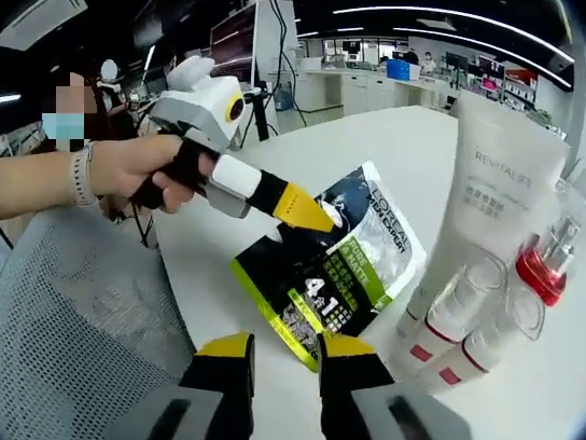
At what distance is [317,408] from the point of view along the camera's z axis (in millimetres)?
127

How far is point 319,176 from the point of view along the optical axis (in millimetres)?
384

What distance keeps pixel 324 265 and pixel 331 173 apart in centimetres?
25.2

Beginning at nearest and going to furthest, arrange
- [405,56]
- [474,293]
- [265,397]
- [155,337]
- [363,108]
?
[474,293] < [265,397] < [155,337] < [363,108] < [405,56]

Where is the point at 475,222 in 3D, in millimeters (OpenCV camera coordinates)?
(90, 0, 85)

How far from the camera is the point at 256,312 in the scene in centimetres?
20.0

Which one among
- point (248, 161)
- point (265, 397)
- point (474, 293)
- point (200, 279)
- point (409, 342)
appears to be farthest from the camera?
point (248, 161)

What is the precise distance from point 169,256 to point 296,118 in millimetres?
3322

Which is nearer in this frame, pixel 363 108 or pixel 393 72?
pixel 393 72

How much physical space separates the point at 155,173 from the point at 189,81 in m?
0.082

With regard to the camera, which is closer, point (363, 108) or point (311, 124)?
point (363, 108)

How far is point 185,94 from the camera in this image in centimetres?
14.8

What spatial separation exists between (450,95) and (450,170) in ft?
6.834

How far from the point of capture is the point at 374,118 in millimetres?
671

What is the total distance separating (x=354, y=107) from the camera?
261.8cm

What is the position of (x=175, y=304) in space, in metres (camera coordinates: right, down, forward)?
(-0.137, 0.097, 0.225)

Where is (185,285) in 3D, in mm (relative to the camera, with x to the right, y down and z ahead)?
(-122, 73, 231)

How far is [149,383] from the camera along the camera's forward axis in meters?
0.117

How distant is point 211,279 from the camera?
23.5 cm

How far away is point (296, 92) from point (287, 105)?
363 mm

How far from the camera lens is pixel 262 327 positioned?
18.8 cm

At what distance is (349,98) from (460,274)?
122.10 inches

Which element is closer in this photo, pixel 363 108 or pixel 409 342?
pixel 409 342
